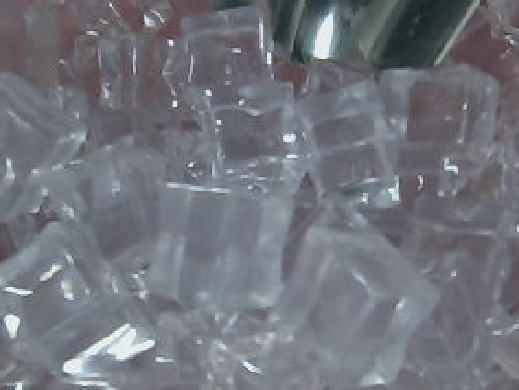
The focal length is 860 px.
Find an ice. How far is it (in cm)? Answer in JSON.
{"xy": [223, 236], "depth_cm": 18.7}
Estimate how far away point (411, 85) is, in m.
0.215
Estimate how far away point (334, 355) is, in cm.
17.2
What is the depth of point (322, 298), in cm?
17.7
